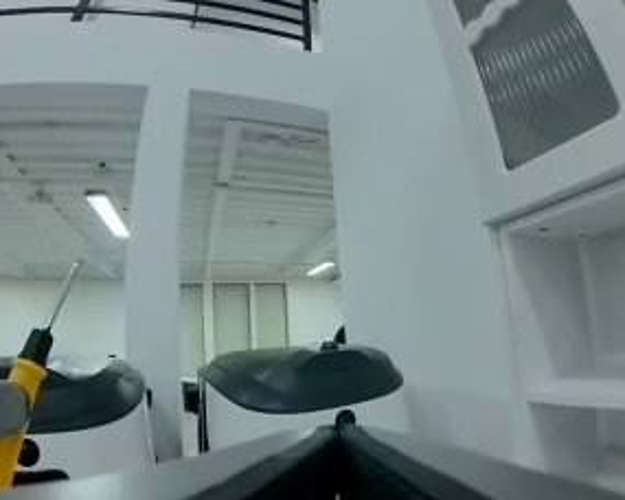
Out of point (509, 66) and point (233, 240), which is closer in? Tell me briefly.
Point (509, 66) is nearer.
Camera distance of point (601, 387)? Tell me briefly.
Maybe 0.319 m.
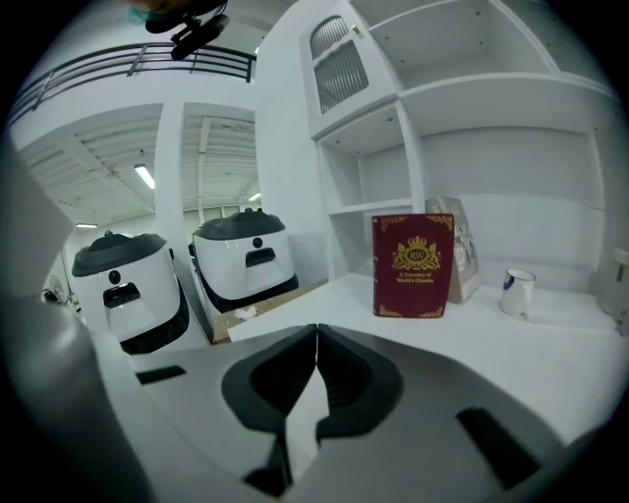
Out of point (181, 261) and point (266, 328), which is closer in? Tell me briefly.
Point (266, 328) is nearer.
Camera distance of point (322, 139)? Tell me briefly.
Maybe 0.429 m.
